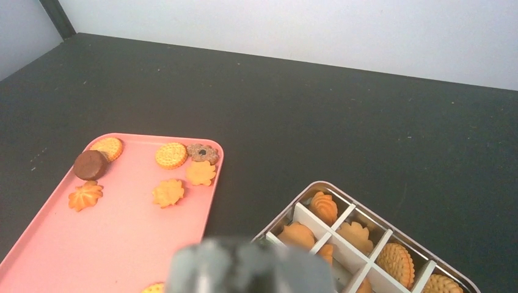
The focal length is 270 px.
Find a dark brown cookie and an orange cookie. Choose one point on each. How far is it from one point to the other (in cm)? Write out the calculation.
Dark brown cookie: pixel (90, 164), depth ≈ 37.1 cm
Orange cookie: pixel (322, 206), depth ≈ 29.8 cm
Gap across the image ≈ 31.2 cm
Depth gap = 37.1 - 29.8 = 7.3 cm
Straight-line distance = sqrt(gap across the image^2 + depth gap^2) = sqrt(31.2^2 + 7.3^2) = 32.0 cm
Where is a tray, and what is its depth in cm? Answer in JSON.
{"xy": [99, 249], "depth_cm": 31.3}
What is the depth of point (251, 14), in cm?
56.5
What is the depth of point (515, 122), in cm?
43.5
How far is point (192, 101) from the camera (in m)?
0.499
